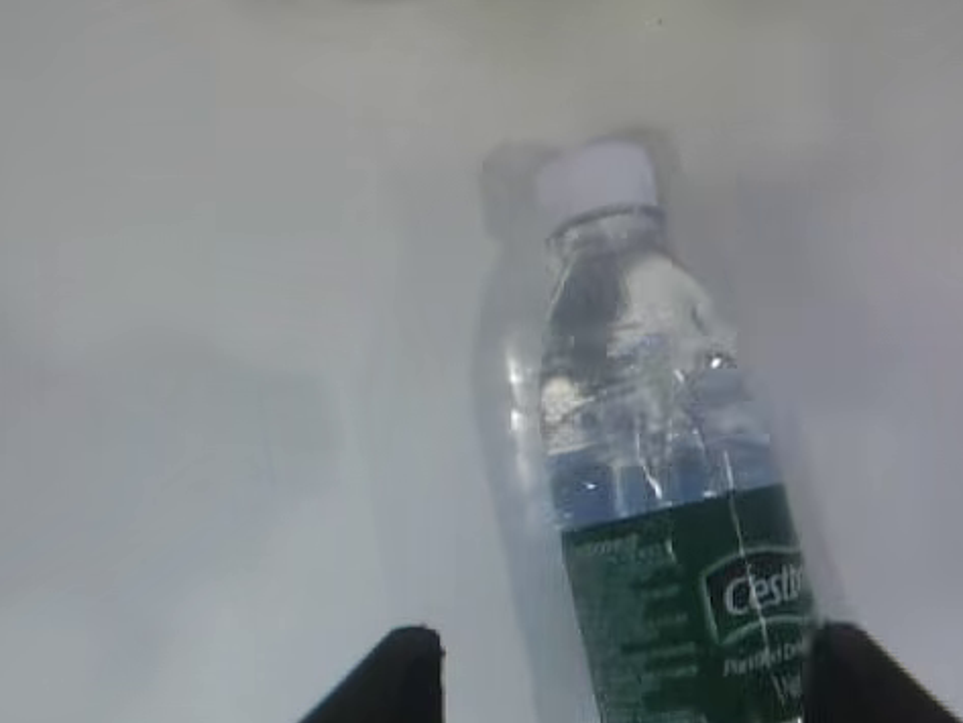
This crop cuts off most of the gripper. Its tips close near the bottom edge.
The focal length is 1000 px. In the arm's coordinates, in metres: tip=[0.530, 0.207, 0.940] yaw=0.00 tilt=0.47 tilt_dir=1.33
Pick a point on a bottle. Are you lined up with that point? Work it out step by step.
Bottle: at (670, 587)
Where the gripper would land: (546, 598)
Offset right in the image ≈ 0.026 m
Offset up in the image ≈ 0.006 m
Image right, in the arm's axes = (cos(yaw), sin(yaw)) = (cos(0.00), sin(0.00)) = (1.000, 0.000)
Image up, in the arm's axes = (-sin(yaw), cos(yaw)) = (0.000, 1.000)
Move = offset right * image right + offset up * image up = 0.026 * (1.000, 0.000) + 0.006 * (0.000, 1.000) = (0.026, 0.006) m
Goal = tip + move = (0.530, 0.207) + (0.026, 0.006) = (0.556, 0.213) m
Distance to move = sqrt(0.026^2 + 0.006^2) = 0.027 m
Lined up (within 0.02 m)? 0.027 >= 0.02, so no
